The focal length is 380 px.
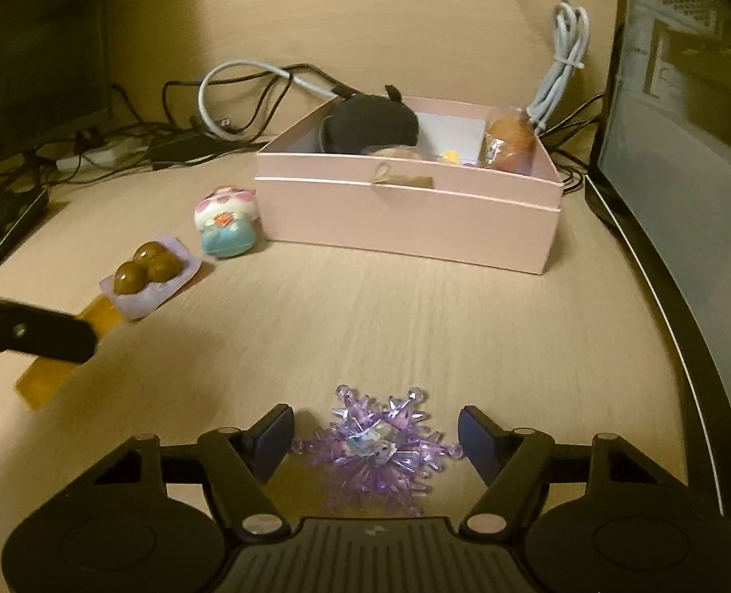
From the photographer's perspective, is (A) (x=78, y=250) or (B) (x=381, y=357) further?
(A) (x=78, y=250)

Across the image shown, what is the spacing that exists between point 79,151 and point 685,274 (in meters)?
0.758

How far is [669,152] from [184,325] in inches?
13.31

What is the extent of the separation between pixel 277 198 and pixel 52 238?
0.295 meters

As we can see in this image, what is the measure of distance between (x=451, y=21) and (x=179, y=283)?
375 millimetres

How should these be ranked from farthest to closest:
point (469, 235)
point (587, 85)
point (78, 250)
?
point (587, 85), point (78, 250), point (469, 235)

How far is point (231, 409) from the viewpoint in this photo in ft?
0.552

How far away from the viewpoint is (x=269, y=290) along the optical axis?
231mm

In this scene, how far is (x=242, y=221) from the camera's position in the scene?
0.815 ft

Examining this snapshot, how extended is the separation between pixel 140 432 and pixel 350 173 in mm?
187

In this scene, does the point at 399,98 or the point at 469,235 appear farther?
the point at 399,98

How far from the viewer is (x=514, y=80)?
0.352 metres

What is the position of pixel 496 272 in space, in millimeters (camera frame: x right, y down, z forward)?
(87, -16, 240)

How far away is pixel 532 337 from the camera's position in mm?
199

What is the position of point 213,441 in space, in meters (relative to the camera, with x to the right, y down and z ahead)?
(-0.038, 0.035, 0.083)

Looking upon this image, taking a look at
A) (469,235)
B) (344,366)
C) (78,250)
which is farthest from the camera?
(78,250)

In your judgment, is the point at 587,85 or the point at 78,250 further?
the point at 587,85

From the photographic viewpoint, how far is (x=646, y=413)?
0.156 m

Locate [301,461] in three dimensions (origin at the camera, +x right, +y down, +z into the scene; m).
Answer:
(-0.027, 0.070, 0.149)

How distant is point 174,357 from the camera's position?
19.2 cm

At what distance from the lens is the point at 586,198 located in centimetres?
32.4

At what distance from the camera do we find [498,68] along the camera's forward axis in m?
0.348

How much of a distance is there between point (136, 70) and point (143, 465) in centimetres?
59.8
